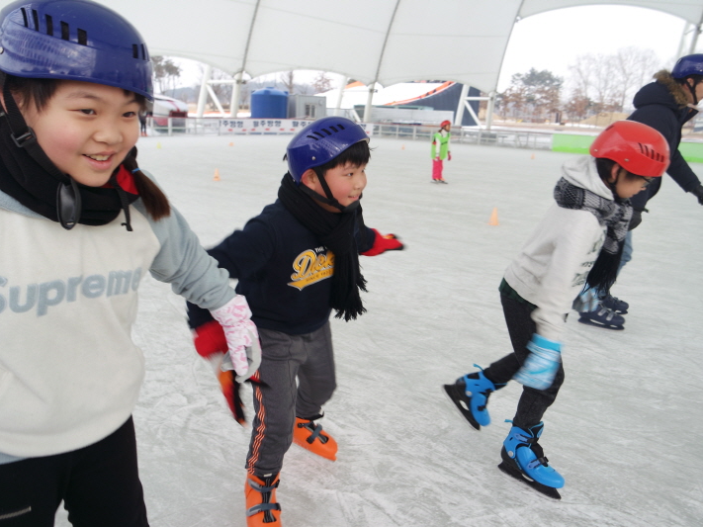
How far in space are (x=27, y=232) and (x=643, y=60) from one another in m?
41.0

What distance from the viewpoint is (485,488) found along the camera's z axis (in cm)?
189

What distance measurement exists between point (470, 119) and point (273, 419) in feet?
156

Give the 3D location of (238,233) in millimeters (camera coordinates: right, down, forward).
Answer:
(-339, -89, 1593)

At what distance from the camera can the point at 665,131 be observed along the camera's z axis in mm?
3151

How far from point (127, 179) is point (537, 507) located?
1.66 m

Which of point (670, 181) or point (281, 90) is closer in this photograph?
point (670, 181)

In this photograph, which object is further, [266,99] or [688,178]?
[266,99]

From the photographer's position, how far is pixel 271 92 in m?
25.5

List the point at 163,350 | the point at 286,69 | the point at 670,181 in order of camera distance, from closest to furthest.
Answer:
the point at 163,350
the point at 670,181
the point at 286,69

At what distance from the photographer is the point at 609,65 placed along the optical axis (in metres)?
36.6

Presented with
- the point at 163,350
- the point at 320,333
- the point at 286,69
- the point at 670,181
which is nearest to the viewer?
the point at 320,333

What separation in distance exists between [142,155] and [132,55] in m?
11.8

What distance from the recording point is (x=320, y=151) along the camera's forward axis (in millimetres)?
1683

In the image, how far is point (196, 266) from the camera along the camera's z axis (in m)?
1.24

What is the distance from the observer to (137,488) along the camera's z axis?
1.19 metres

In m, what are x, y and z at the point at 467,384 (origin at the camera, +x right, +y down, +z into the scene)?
(0.49, 0.51, 2.26)

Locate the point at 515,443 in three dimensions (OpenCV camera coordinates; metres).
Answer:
(0.61, 0.67, 1.99)

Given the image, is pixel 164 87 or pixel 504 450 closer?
pixel 504 450

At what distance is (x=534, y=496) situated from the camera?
74.0 inches

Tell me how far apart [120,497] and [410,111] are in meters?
35.1

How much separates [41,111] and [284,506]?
1.41 m

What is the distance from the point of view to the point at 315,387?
1921 millimetres
